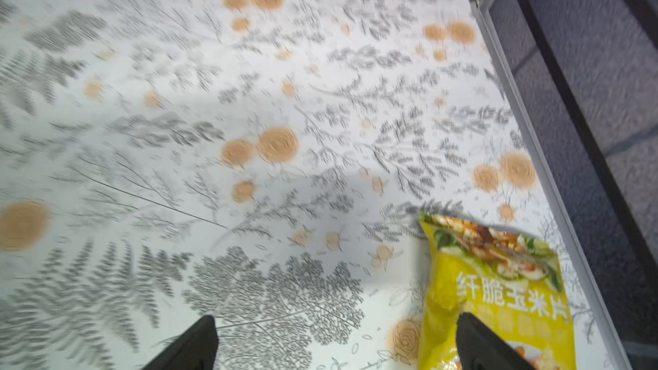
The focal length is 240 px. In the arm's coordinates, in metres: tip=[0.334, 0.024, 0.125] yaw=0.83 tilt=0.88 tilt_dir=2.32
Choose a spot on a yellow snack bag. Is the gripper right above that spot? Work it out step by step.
Yellow snack bag: pixel (496, 277)
Where the gripper would land: (322, 315)
Gap right in the picture ≈ 0.126 m
Gap up in the picture ≈ 0.026 m
Picture right, in the arm's axes = (cos(yaw), sin(yaw)) = (cos(0.83), sin(0.83)) = (0.675, 0.738)
Picture up, in the arm's axes = (-sin(yaw), cos(yaw)) = (-0.738, 0.675)
Move = gap right * picture right + gap up * picture up = 0.126 * (0.675, 0.738) + 0.026 * (-0.738, 0.675) = (0.066, 0.111) m
Target = tip + move = (0.334, 0.024) + (0.066, 0.111) = (0.400, 0.135) m
Distance to move = sqrt(0.066^2 + 0.111^2) = 0.129 m
Lined up (within 0.02 m)? 0.129 >= 0.02, so no
